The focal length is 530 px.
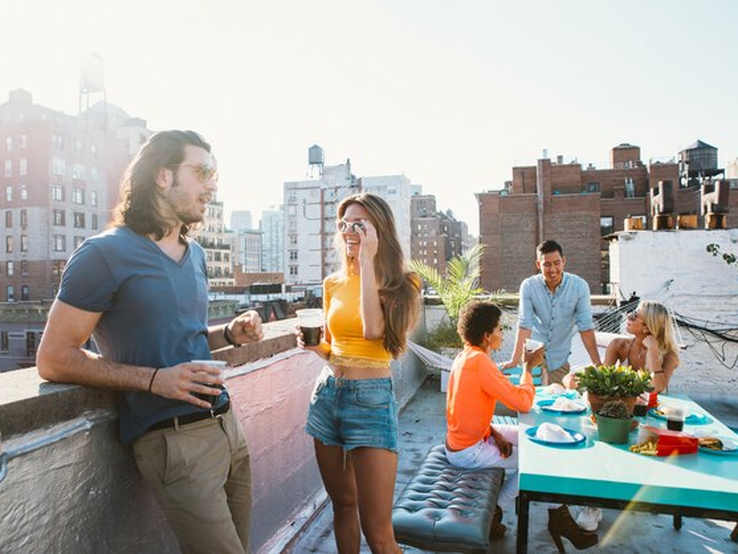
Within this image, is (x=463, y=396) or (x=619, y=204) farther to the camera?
(x=619, y=204)

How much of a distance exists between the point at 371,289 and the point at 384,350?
0.30 meters

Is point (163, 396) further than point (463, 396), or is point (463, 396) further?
point (463, 396)

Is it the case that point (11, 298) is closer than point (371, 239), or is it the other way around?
point (371, 239)

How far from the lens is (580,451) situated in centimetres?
273

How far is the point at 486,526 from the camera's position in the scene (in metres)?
2.47

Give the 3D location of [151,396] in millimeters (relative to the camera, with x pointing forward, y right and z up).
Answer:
(1601, -662, -365)

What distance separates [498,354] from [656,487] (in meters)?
6.59

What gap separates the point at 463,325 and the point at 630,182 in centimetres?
4595

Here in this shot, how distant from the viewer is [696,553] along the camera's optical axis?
3259 millimetres

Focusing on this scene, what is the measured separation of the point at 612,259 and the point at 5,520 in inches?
359

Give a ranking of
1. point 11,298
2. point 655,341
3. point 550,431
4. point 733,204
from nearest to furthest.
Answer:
point 550,431
point 655,341
point 733,204
point 11,298

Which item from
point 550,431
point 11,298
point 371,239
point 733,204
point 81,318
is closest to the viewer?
point 81,318

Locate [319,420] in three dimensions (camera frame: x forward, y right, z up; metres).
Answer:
(2.38, -0.22, -0.65)

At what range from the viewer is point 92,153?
5895cm

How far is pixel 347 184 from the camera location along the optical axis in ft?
211

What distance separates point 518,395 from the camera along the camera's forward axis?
3.28 m

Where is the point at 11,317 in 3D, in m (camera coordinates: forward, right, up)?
(39.03, -26.69, -3.02)

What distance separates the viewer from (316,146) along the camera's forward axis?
6601 cm

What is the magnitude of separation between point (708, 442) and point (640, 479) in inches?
27.2

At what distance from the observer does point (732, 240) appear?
26.5 ft

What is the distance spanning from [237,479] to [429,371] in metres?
7.10

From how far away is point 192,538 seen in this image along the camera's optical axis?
5.23 feet
